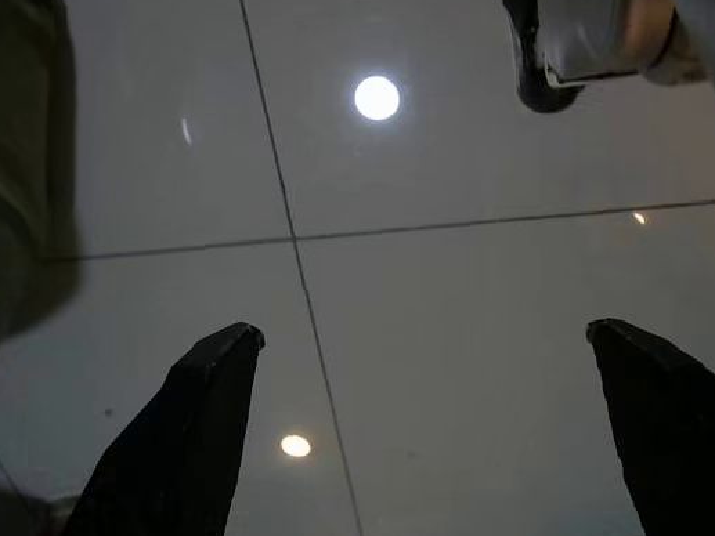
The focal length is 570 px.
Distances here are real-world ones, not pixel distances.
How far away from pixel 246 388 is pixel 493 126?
0.55m

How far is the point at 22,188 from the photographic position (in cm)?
59.0

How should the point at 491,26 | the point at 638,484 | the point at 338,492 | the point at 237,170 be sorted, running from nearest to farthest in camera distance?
the point at 638,484
the point at 491,26
the point at 237,170
the point at 338,492

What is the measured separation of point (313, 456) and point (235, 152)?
1.562ft

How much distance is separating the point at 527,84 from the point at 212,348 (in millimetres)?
534

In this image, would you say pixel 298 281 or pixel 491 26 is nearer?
pixel 491 26

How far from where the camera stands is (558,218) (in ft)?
2.06

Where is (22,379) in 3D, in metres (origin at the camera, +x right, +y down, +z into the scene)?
(-0.497, 0.165, 0.850)

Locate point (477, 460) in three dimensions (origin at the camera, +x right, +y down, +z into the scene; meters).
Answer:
(0.179, 0.287, 0.824)

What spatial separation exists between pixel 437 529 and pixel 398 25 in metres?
0.76

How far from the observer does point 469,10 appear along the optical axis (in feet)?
1.78

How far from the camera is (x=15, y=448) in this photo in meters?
0.91

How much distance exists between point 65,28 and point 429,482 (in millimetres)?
764

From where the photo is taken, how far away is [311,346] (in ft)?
2.50

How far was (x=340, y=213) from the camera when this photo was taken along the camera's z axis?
0.66 meters

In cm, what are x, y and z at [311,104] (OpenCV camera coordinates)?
(-4.9, -17.9, 60.8)

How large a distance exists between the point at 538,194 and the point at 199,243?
0.41 meters

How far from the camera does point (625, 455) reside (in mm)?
94

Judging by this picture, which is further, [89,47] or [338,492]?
[338,492]

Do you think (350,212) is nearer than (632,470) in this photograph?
No

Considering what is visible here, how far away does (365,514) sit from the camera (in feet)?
2.96

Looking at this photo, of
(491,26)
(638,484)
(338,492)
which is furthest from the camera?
(338,492)

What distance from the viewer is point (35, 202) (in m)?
0.62
